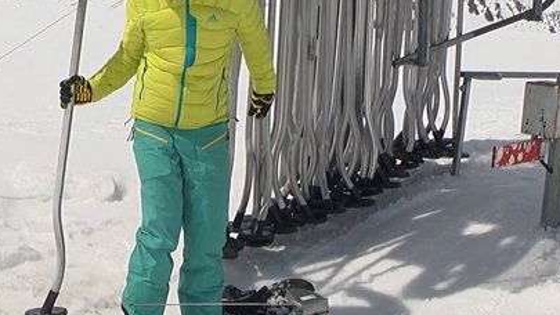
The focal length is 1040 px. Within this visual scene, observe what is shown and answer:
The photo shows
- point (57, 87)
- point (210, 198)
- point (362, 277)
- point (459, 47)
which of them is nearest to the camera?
point (210, 198)

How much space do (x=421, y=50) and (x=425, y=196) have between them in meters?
1.14

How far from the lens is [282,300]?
4299 mm

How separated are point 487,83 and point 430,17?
24.7 ft

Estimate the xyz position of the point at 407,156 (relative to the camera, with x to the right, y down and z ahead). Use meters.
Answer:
(0.70, 0.00, 5.81)

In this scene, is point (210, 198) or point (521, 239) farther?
point (521, 239)

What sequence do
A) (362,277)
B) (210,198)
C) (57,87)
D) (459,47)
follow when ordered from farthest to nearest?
(57,87)
(459,47)
(362,277)
(210,198)

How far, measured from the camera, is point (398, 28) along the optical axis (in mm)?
5555

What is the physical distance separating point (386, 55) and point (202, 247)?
1809mm

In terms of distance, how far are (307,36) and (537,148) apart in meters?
1.20

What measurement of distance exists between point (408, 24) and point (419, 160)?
2.57ft

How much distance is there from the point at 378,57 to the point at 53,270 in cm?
200

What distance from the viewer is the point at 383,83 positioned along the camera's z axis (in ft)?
18.1

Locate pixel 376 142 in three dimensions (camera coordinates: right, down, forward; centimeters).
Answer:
(51, -8, 552)

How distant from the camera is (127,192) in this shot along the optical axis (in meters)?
6.36

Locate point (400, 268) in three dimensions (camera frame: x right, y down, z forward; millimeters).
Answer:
(565, 525, 4945)

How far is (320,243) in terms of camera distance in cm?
544

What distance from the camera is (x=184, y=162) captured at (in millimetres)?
4125

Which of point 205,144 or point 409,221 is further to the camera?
point 409,221

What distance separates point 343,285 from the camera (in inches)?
192

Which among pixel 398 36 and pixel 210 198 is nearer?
pixel 210 198

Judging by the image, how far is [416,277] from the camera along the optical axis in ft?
15.9

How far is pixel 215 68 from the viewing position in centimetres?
413
